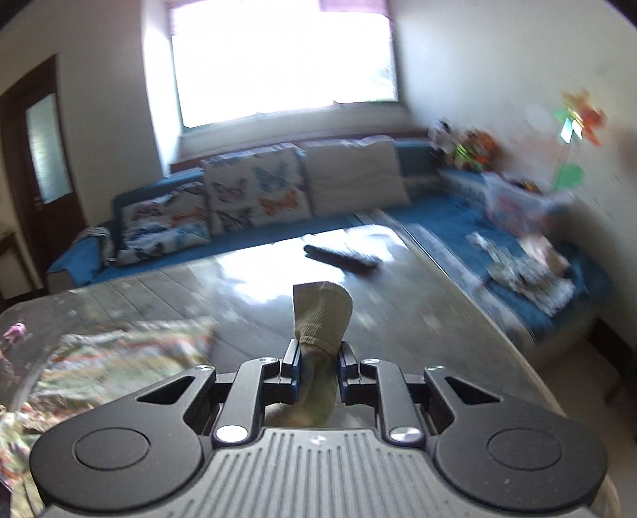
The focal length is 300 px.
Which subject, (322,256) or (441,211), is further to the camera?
(441,211)

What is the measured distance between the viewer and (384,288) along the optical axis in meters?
0.447

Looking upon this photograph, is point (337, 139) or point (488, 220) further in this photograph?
point (337, 139)

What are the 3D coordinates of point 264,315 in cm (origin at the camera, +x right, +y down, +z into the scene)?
(-7.8, 5.7, 42.1)

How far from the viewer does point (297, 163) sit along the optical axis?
1715 mm

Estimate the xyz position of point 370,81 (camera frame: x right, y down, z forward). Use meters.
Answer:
(0.494, -1.839, 2.338)

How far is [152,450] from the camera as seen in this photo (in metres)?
0.044

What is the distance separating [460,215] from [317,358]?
1588 mm

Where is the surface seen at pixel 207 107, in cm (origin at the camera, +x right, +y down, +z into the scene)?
(-100.1, -152.1, 222.9)

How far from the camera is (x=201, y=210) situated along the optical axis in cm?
169.9

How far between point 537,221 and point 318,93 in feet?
7.108

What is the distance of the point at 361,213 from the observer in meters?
1.709

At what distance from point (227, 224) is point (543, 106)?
189.0 centimetres

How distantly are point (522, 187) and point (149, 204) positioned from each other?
6.989ft

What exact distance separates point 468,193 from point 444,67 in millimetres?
1039

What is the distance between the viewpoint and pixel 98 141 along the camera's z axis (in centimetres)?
152.5

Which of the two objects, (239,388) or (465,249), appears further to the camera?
(465,249)

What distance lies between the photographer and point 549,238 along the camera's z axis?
3.306ft

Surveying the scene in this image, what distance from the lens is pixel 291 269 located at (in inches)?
20.93

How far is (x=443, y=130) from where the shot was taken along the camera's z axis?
5.841 feet

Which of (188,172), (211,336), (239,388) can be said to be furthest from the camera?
(188,172)

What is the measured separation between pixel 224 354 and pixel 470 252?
110.7 cm

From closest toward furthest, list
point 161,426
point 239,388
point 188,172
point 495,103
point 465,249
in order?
point 161,426
point 239,388
point 465,249
point 495,103
point 188,172
